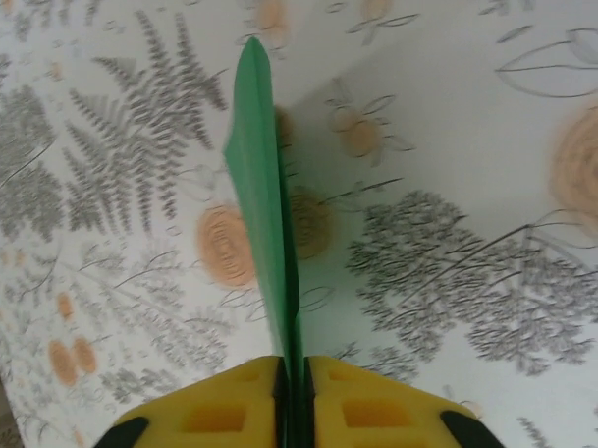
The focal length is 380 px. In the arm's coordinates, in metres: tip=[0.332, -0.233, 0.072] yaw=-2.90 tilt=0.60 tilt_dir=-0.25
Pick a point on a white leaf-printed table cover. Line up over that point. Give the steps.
White leaf-printed table cover: pixel (439, 116)
Spot straight below the gripper: (375, 298)
Error right in the picture ≈ 0.020 m
Error up in the picture ≈ 0.064 m
Picture right, in the arm's axes = (cos(yaw), sin(yaw)) = (cos(-2.90), sin(-2.90)) = (-0.971, -0.239)
Picture up, in the arm's axes = (-sin(yaw), cos(yaw)) = (0.239, -0.971)
Move = error right × picture right + error up × picture up = 0.020 × (-0.971, -0.239) + 0.064 × (0.239, -0.971) = (-0.004, -0.067) m
Target = tip + move = (0.332, -0.233) + (-0.004, -0.067) = (0.328, -0.300) m
Distance to move = √((-0.004)² + (-0.067)²) = 0.067 m
Lined up before the move (within 0.02 m)? 0.067 ≥ 0.02, so no
